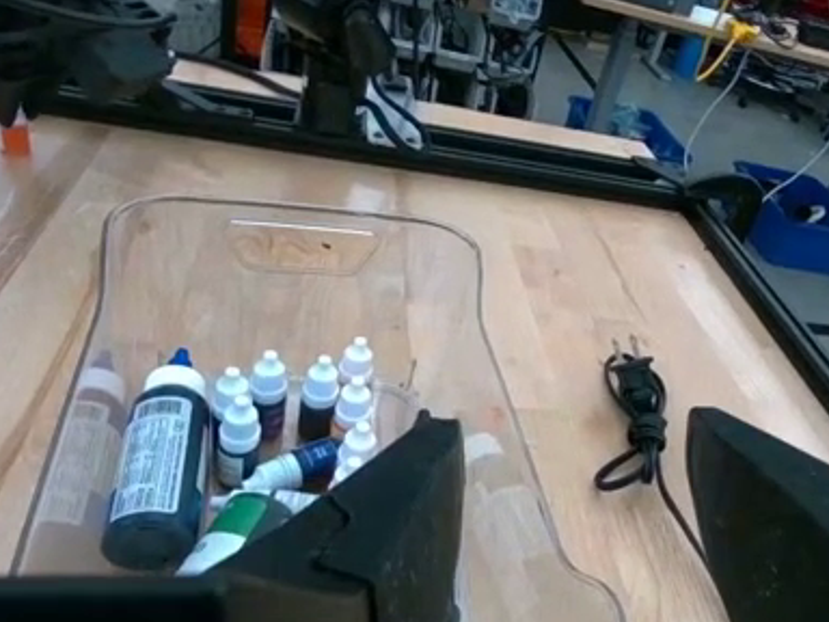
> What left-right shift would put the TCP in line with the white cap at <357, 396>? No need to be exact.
left by 83 millimeters
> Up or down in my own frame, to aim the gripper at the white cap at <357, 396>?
down
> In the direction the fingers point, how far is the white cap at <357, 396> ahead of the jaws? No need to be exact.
approximately 200 millimeters
